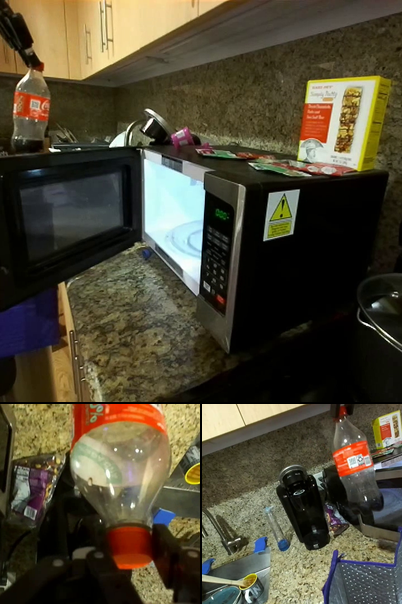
<question>Find which of the spot at [81, 431] and the spot at [35, 482] lies farther from the camera.</question>
<answer>the spot at [35, 482]</answer>
<question>Need the closer of the spot at [189, 440] and the red cap near [128, 542] to the camera.</question>
<answer>the red cap near [128, 542]</answer>
<question>Less than 4.4 cm from the camera: is that where the spot at [45, 578] is? (yes/no)</question>
<answer>no</answer>
<question>Report the depth value at the spot at [156, 584].</question>
<answer>91.9 cm</answer>
<question>Camera distance of the spot at [51, 471]?</question>
<answer>65.2 cm</answer>
<question>the depth at the spot at [94, 404]?</question>
<answer>17.8 cm</answer>
